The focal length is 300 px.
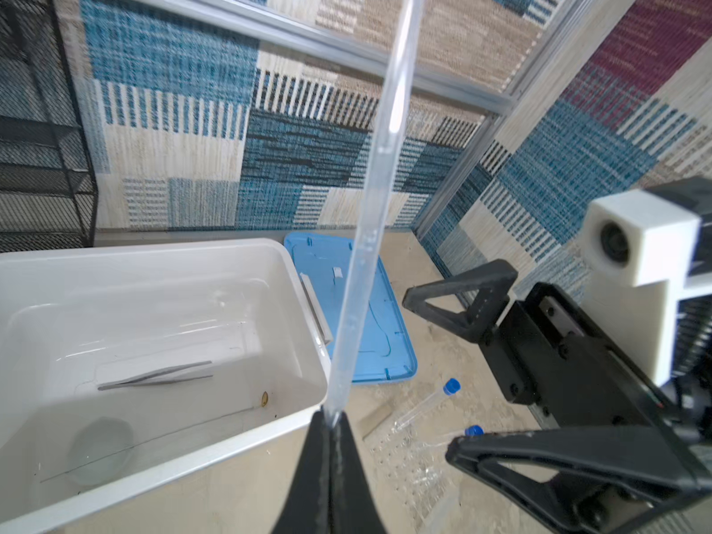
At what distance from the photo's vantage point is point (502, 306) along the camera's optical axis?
233 mm

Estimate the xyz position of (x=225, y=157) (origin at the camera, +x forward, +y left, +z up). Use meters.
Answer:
(0.537, 0.245, 0.192)

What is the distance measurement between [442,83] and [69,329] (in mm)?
705

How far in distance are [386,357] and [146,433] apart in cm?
39.7

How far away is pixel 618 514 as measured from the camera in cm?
14.0

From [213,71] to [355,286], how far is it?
49.7 centimetres

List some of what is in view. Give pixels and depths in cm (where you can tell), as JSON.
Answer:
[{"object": "metal tweezers", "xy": [154, 375], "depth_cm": 41.0}, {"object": "white tub", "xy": [130, 252], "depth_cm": 32.8}, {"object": "thin spoon-tipped rod", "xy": [153, 438], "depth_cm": 36.9}, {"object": "clear dropper", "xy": [377, 184]}, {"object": "blue lid", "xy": [371, 323]}, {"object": "small white dish", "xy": [99, 443], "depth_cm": 33.2}]

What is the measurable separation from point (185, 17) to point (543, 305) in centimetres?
51.0

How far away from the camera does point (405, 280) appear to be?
0.77m

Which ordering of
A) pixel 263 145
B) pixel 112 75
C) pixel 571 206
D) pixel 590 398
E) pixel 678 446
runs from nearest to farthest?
pixel 678 446 → pixel 590 398 → pixel 112 75 → pixel 263 145 → pixel 571 206

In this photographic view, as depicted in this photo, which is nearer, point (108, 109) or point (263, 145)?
point (108, 109)

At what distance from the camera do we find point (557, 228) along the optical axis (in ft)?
2.16

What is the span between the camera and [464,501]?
0.50 metres

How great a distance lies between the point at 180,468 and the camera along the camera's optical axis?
0.24 m

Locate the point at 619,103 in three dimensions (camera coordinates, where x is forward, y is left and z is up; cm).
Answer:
(55.9, -46.1, 26.9)

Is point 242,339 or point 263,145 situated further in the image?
point 263,145

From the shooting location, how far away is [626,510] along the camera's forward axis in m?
0.14

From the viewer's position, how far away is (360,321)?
8.7 centimetres
